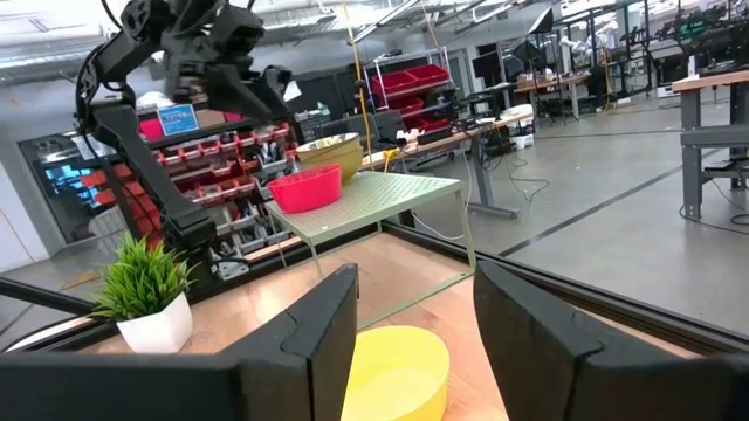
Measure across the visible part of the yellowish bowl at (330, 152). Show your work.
True span ≈ 11.1 cm
Opposite edges: (301, 168), (362, 154)
Apparent span = sqrt((362 - 301)^2 + (168 - 154)^2) = 63 px
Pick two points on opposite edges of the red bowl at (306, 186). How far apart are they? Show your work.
True span ≈ 10.5 cm
Opposite edges: (274, 200), (341, 178)
Apparent span = sqrt((341 - 274)^2 + (200 - 178)^2) = 71 px
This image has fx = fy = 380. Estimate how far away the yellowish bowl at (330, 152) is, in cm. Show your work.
Distance = focal length * true span / apparent span = 380 * 11.1 / 63 = 67.0 cm
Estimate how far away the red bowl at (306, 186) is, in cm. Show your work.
Distance = focal length * true span / apparent span = 380 * 10.5 / 71 = 56.2 cm
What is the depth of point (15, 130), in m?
3.900
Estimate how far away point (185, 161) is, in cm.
211.0
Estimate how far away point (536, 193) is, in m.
3.051
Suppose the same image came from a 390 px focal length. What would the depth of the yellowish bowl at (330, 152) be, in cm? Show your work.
Distance = focal length * true span / apparent span = 390 * 11.1 / 63 = 68.7 cm
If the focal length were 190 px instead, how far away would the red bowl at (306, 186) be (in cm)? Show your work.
Distance = focal length * true span / apparent span = 190 * 10.5 / 71 = 28.1 cm
